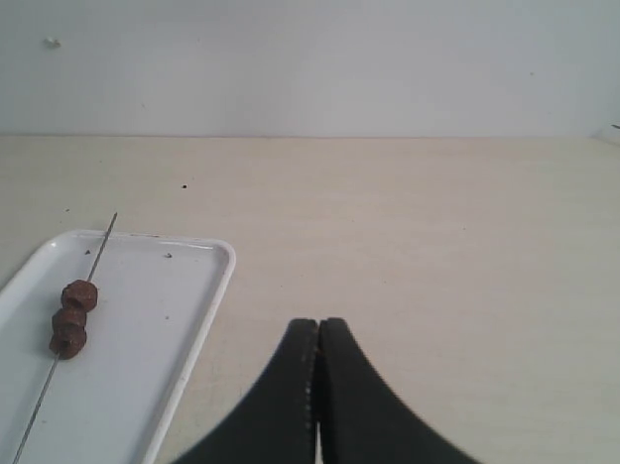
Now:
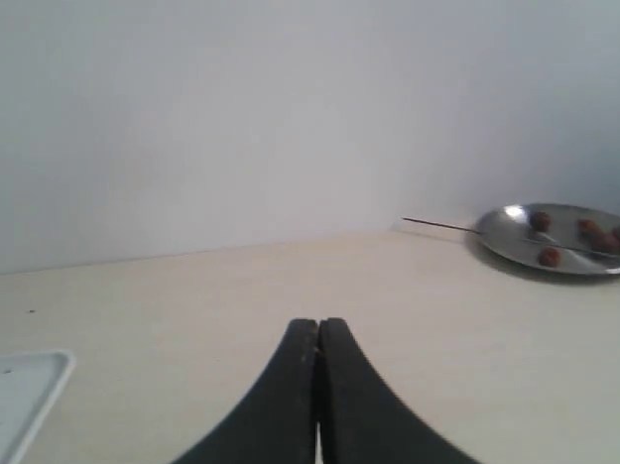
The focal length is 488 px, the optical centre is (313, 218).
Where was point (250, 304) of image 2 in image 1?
[417, 218]
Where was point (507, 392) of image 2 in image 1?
out of view
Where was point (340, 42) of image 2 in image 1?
out of view
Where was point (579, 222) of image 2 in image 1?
out of view
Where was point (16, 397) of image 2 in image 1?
[181, 288]
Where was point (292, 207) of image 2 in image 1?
[470, 98]
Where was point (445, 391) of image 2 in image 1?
out of view
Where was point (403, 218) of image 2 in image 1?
[614, 126]
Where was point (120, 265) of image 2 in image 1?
[268, 143]
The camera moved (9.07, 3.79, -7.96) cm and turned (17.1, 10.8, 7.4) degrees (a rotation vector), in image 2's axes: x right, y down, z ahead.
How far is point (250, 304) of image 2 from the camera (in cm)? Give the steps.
Same point in image 1: (417, 218)
Lens distortion: small
Corrected for the turn = (417, 218) rotated by (-17.1, -10.8, -7.4) degrees = (334, 358)
Parallax in x = 334 - 250 = 84 px
Pixels from centre = 334 - 313 = 21 px
Depth = (focal length * move right - pixels from centre * move ahead) / parallax = (488 * 9.07 - 21 * (-7.96)) / 84 = (4426.16 - (-167.16)) / 84 = 4593.32 / 84 = 54.7 cm
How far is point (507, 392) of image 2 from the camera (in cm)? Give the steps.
Same point in image 1: out of view, so can't triangulate
Depth by eye: about 40.8 cm
